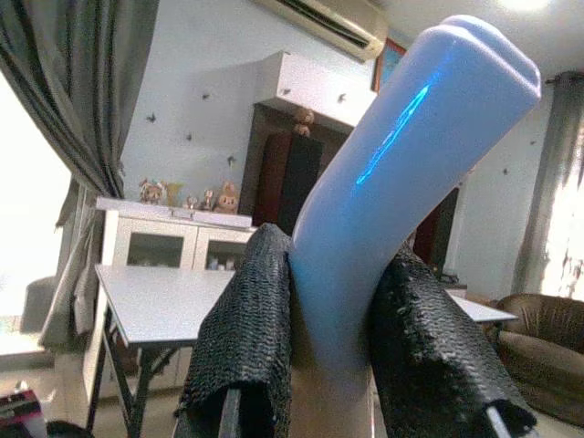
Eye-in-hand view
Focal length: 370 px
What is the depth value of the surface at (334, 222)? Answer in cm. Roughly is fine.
7
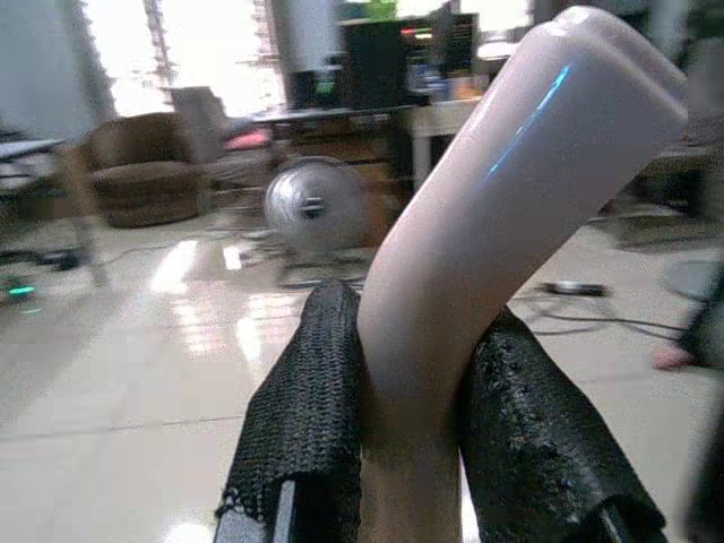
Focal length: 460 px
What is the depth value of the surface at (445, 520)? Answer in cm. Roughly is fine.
9
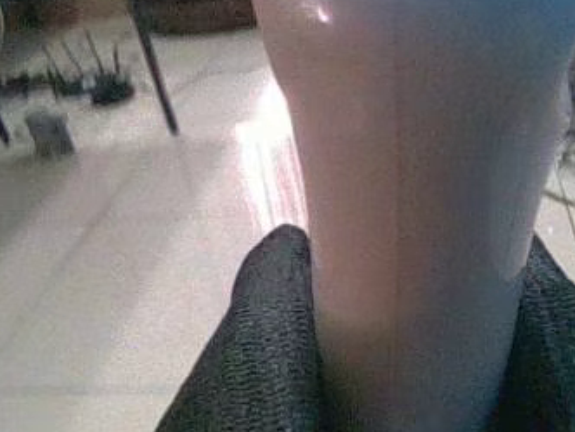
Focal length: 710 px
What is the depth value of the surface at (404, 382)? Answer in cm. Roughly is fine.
6
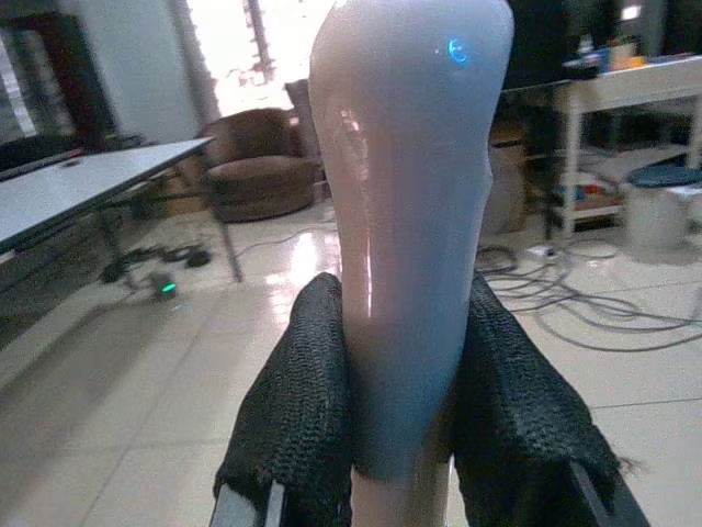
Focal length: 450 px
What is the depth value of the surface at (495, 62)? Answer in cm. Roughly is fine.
6
